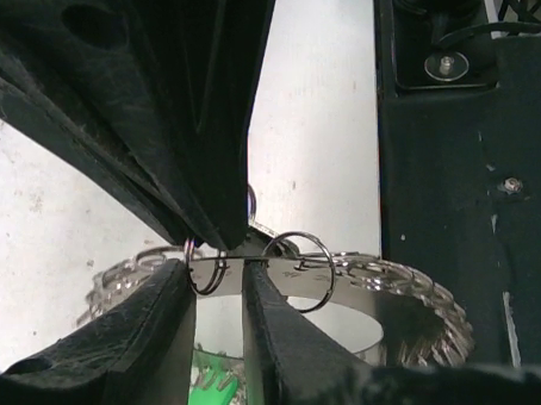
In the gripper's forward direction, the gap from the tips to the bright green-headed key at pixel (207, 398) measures 2.0 centimeters.
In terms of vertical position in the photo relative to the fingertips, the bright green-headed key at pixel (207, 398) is further down.
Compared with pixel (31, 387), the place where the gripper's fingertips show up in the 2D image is higher.
